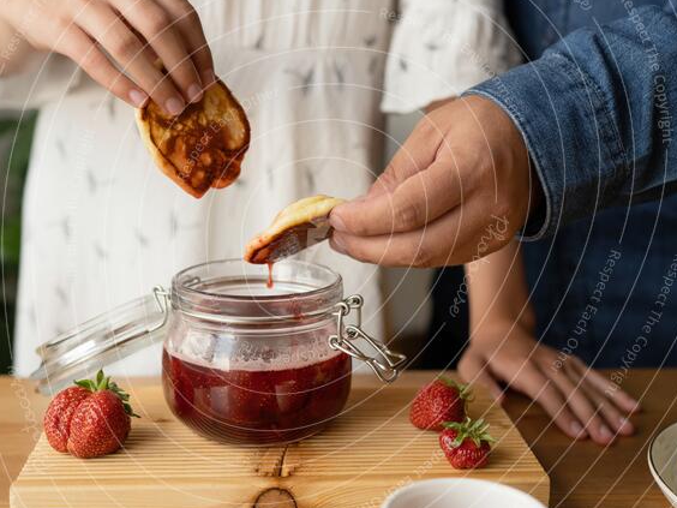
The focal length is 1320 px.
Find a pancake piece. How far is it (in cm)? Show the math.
Position in the image: (198, 139)
Endpoints: (145, 143), (249, 136)
Size in the image = √((249 − 145)² + (143 − 136)²) = 104 px
Actual size ≈ 6.2 cm
Depth = focal length × actual size / size in the image = 1320 × 6.2 / 104 = 78.7 cm
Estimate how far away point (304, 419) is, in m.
0.749
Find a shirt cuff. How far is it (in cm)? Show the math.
Position in the image: (559, 137)
Endpoints: (538, 60), (583, 216)
Size in the image = √((583 − 538)² + (216 − 60)²) = 162 px
Actual size ≈ 9.4 cm
Depth = focal length × actual size / size in the image = 1320 × 9.4 / 162 = 76.6 cm
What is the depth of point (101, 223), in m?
0.983
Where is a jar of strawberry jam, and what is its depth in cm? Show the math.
Position in the image: (239, 350)
Endpoints: (41, 346), (405, 360)
Size in the image = √((405 − 41)² + (360 − 346)²) = 364 px
Actual size ≈ 20.7 cm
Depth = focal length × actual size / size in the image = 1320 × 20.7 / 364 = 75.1 cm
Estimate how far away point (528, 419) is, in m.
0.860
